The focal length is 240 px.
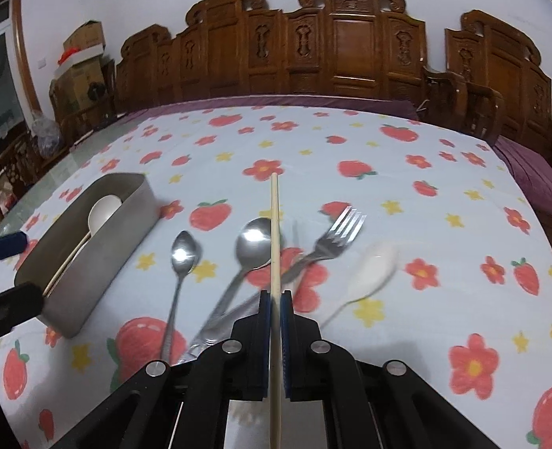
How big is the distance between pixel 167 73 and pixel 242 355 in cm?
175.5

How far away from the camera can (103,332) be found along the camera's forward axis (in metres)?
0.17

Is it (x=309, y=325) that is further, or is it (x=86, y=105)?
(x=86, y=105)

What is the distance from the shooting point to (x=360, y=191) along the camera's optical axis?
11.05 inches

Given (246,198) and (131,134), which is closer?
(246,198)

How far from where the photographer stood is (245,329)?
3.53 inches

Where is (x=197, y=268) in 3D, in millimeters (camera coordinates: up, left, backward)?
(-41, 74, -220)

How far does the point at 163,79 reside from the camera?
1.31 m

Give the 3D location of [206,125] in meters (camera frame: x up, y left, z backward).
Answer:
(0.234, 0.162, -0.523)

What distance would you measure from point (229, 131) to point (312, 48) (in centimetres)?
87.9

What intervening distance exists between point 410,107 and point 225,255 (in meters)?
1.05

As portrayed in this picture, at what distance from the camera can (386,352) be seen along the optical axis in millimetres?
145

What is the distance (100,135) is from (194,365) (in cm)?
104.6

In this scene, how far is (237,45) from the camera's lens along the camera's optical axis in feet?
3.50

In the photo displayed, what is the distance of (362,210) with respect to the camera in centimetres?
25.8

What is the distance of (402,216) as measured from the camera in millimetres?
244

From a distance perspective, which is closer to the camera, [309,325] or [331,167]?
[309,325]

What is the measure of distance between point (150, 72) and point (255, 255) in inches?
70.23

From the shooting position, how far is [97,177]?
424 millimetres

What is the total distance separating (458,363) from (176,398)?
19.0 centimetres

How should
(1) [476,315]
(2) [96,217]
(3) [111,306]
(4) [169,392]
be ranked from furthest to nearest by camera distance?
(2) [96,217], (3) [111,306], (1) [476,315], (4) [169,392]

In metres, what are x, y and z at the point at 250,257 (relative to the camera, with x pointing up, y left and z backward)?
(-0.029, 0.023, -0.212)

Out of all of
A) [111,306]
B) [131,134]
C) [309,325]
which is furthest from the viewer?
[131,134]
